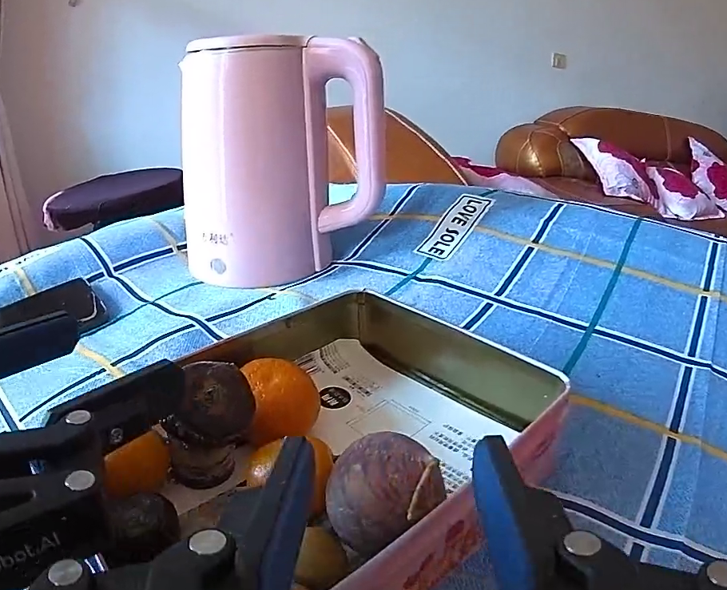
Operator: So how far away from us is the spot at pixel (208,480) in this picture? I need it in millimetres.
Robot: 207
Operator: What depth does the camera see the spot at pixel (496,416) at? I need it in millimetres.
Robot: 252
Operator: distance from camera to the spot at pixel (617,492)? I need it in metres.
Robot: 0.195
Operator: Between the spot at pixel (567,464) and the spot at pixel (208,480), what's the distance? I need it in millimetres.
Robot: 174
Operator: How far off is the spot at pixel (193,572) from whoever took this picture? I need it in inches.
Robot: 2.7
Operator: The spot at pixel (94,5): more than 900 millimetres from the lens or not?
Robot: yes
